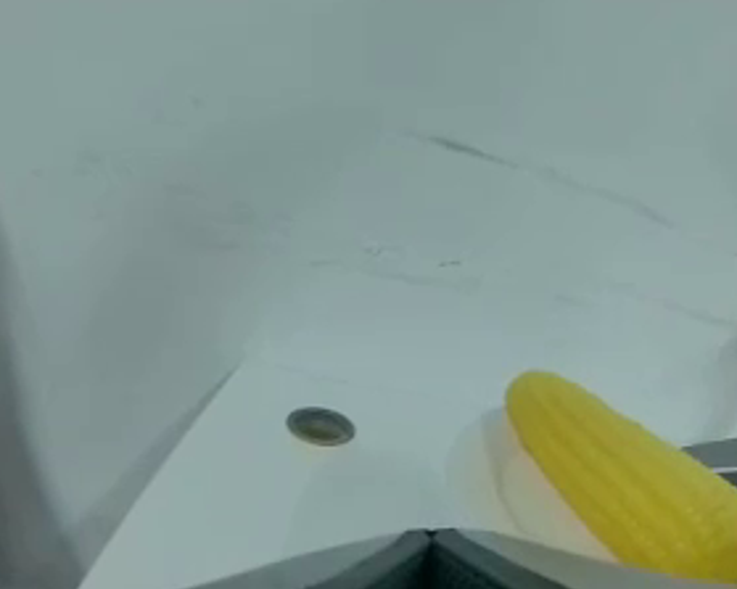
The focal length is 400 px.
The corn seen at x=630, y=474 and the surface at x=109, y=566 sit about 28 centimeters from each other.
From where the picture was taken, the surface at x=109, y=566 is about 19 centimeters away.
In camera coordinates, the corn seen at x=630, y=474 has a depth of 12 centimeters.
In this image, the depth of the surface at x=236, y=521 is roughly 25 centimeters.
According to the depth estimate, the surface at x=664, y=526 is 10 centimeters from the camera.
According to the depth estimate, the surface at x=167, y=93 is 44 centimeters from the camera.
